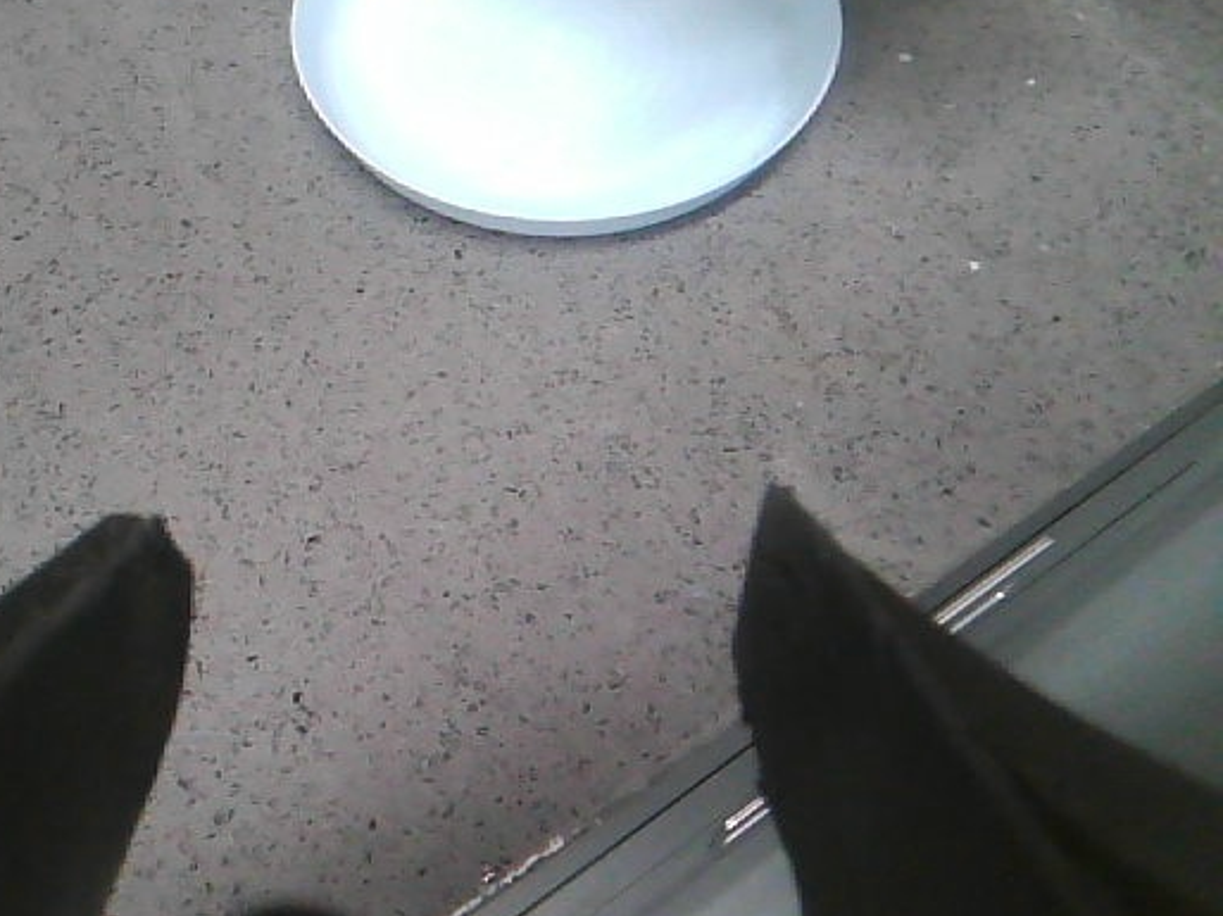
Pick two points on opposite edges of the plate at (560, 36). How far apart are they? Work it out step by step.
Actual span ≈ 18.0 cm
Opposite edges: (293, 36), (841, 36)
Span in the image = 841 - 293 = 548 px
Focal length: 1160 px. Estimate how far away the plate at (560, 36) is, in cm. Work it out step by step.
Depth = focal length × actual span / span in the image = 1160 × 18.0 / 548 = 38.1 cm
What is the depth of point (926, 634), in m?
0.089
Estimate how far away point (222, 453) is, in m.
0.329
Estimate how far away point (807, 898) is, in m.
0.100
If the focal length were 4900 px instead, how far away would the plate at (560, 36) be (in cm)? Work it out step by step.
Depth = focal length × actual span / span in the image = 4900 × 18.0 / 548 = 160.9 cm
